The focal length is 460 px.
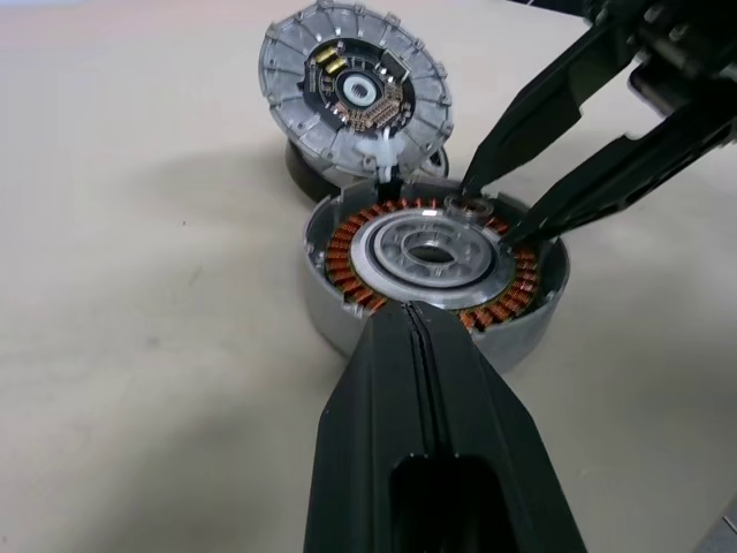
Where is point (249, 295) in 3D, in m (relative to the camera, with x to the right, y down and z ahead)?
(-0.045, 0.006, 0.166)

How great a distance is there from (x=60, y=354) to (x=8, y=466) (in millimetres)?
36

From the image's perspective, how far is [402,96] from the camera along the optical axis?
8.14 inches

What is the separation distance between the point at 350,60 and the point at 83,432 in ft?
0.58

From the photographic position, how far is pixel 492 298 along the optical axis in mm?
144

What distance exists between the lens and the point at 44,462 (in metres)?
0.11

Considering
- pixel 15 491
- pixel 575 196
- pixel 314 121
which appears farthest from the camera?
pixel 314 121

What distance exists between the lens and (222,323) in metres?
0.15

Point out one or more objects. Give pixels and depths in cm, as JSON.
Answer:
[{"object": "lid", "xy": [354, 97], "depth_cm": 19.8}]

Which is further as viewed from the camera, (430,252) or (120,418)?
(430,252)

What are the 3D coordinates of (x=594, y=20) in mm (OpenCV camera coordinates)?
(76, -89, 152)

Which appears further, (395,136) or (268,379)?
(395,136)

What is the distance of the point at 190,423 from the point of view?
0.405 feet

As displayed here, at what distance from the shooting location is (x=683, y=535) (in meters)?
0.10

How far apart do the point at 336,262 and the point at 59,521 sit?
0.334ft

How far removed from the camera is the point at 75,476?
111 mm

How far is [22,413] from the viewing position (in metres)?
0.12

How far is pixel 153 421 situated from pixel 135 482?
1.7 cm
